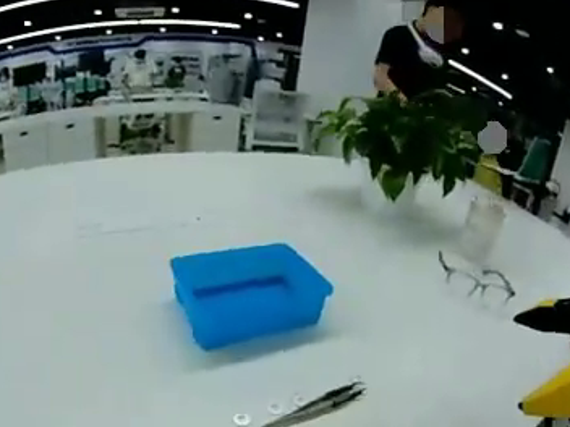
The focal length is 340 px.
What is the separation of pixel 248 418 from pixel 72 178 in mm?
743

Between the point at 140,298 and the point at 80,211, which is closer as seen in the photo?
the point at 140,298

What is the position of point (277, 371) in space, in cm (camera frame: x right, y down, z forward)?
(-0.5, 15.3, 30.7)

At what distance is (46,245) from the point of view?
1.477 feet

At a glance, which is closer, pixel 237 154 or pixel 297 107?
pixel 237 154

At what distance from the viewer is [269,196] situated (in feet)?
2.416

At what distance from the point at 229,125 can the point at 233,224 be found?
229.3 centimetres

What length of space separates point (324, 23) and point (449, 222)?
2771 mm

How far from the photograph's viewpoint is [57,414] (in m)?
0.208

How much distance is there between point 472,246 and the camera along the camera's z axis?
658 mm

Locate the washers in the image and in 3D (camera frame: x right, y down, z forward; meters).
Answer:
[272, 411], at (-0.008, 0.171, 0.262)

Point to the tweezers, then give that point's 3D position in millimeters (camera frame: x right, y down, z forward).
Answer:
(313, 408), at (29, 173, 271)

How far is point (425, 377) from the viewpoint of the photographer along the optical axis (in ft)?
1.059

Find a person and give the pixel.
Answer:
(413, 50)

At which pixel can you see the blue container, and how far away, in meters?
(248,295), 0.407 meters

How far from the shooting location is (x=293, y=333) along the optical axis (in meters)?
0.360

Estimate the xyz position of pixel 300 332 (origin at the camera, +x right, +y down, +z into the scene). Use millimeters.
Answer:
(18, 131, 363)

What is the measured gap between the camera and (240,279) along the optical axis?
43.2 centimetres

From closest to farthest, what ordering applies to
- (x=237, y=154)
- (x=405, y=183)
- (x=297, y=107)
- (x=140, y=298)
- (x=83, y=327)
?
1. (x=83, y=327)
2. (x=140, y=298)
3. (x=405, y=183)
4. (x=237, y=154)
5. (x=297, y=107)

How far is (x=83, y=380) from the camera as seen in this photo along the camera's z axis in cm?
24.9

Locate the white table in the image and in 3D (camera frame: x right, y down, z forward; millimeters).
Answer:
[39, 356], at (-252, 134, 261)

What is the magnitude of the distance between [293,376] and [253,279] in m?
0.162
